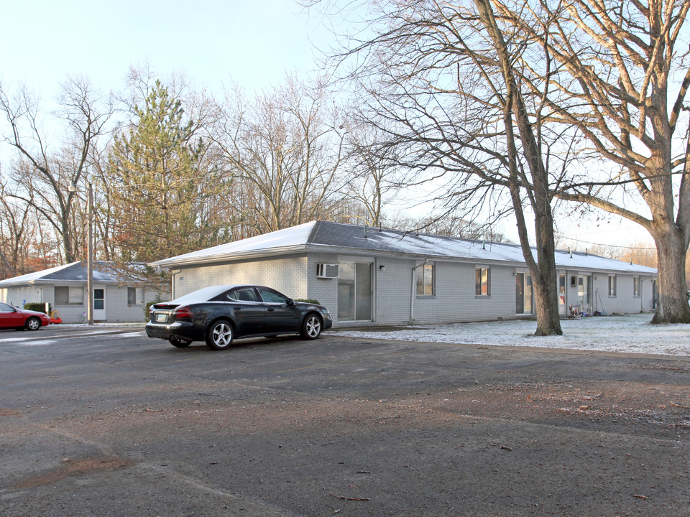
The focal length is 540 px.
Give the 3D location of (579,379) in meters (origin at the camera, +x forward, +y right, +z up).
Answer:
(7.68, 3.26, -1.68)

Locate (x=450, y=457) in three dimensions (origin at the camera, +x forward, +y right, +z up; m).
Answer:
(4.35, 0.83, -1.58)

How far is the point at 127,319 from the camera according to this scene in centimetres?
3544

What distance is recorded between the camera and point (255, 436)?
5048 millimetres

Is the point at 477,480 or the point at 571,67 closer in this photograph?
the point at 477,480

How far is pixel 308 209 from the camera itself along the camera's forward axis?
38753 millimetres

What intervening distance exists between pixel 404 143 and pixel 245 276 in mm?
8851

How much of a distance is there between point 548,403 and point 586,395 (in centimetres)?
75

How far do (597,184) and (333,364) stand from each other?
7.68 metres

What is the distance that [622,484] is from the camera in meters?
3.71

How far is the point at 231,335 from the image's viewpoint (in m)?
12.2

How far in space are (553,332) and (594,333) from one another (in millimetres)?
1653

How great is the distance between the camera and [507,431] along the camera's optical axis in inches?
200

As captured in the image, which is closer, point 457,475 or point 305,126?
point 457,475

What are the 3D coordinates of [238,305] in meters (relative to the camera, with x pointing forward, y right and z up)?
(12.42, -2.43, -1.08)

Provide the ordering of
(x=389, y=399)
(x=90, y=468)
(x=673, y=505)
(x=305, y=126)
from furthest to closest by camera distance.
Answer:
1. (x=305, y=126)
2. (x=389, y=399)
3. (x=90, y=468)
4. (x=673, y=505)

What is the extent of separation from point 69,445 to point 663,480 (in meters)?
4.72

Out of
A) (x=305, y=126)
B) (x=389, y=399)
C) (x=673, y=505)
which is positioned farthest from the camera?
(x=305, y=126)

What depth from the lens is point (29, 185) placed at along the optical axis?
4567 centimetres

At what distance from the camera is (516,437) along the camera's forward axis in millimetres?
4867

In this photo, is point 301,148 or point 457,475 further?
point 301,148

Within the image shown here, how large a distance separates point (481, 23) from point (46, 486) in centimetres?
1382

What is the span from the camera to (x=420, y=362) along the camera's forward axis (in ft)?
31.8
